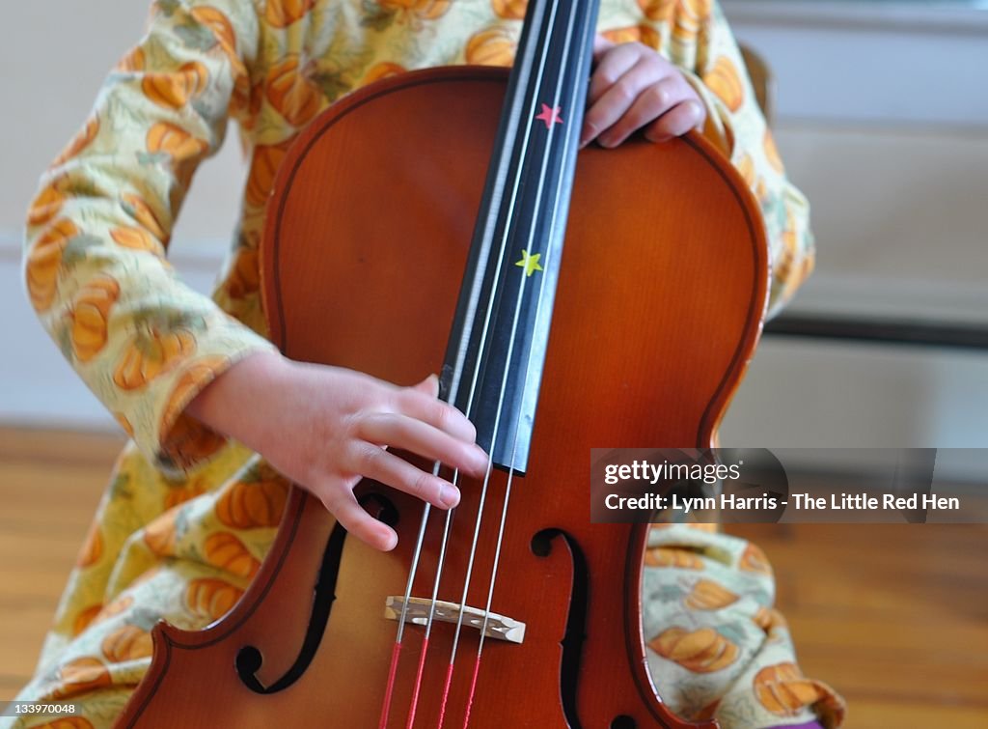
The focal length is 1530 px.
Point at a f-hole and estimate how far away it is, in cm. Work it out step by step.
Location: (318, 605)
Edges: (255, 692), (383, 496)
Size in pixels = sqrt((383 - 255)^2 + (692 - 496)^2) = 234 px
Actual size: about 11.3 cm
Distance from the camera = focal length * actual size / size in pixels = 1530 * 11.3 / 234 = 73.9 cm
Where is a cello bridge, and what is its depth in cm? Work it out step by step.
Location: (452, 616)
Edges: (384, 602), (524, 630)
Size in pixels = sqrt((524 - 384)^2 + (630 - 602)^2) = 143 px
Actual size: about 6.6 cm
Distance from the camera = focal length * actual size / size in pixels = 1530 * 6.6 / 143 = 70.6 cm
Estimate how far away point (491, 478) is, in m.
0.758
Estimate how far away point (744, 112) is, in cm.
101.0
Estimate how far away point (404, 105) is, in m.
0.880
